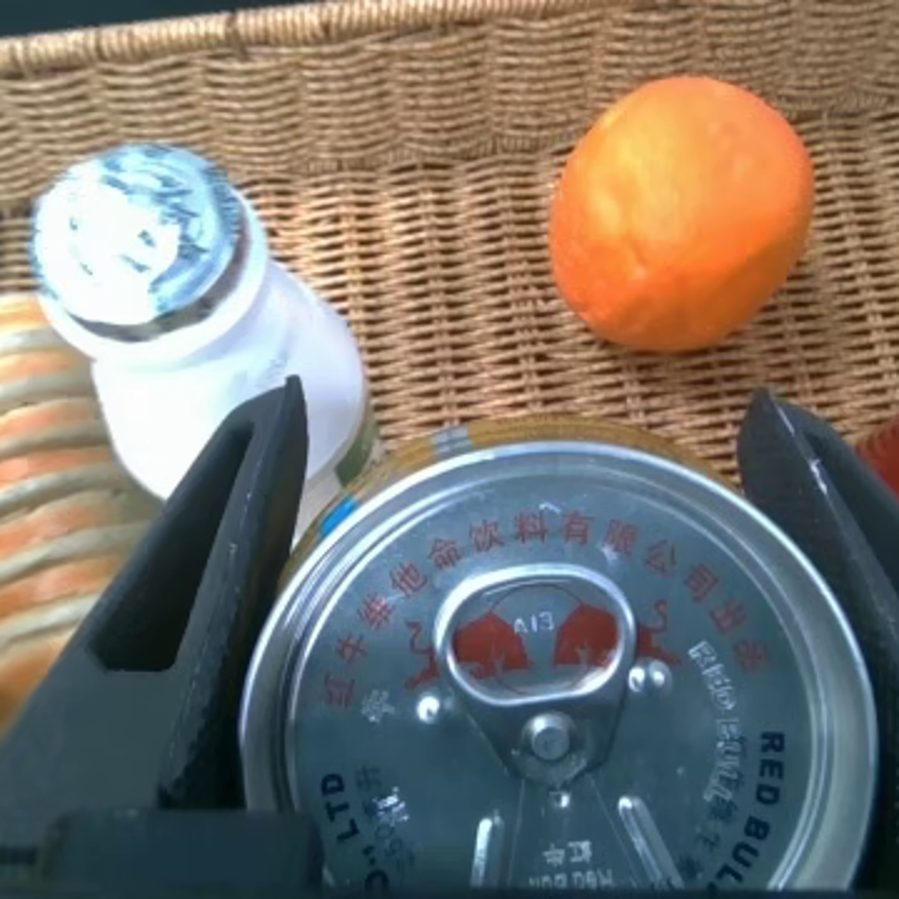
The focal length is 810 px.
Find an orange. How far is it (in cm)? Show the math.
Position in the image: (682, 213)
Opposite edges: (577, 315), (778, 113)
Size in pixels = √((778 - 577)² + (315 - 113)²) = 285 px
True size ≈ 7.4 cm
Depth = focal length × true size / size in pixels = 810 × 7.4 / 285 = 21.0 cm
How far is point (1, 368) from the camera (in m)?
0.227
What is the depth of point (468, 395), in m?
0.266
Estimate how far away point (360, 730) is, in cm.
8.8
